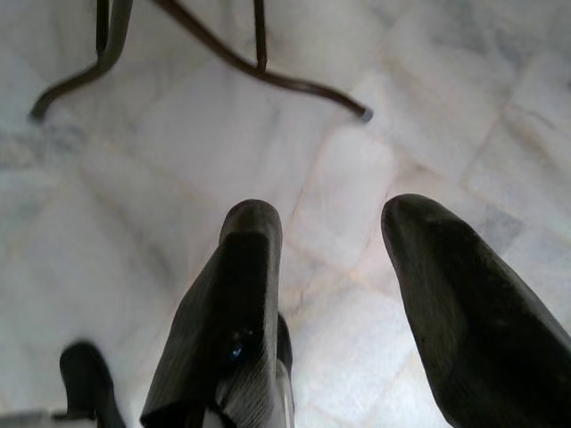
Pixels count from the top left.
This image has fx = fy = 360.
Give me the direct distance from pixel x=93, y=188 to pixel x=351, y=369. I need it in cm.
It's about 57.6 cm.
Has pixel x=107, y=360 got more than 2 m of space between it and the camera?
No
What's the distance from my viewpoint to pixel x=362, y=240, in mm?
Its depth is about 669 mm.
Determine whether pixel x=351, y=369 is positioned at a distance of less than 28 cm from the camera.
No
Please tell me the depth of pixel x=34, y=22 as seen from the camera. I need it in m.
It's 0.789 m away.
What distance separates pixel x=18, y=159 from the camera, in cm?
I'd estimate 68.0 cm.
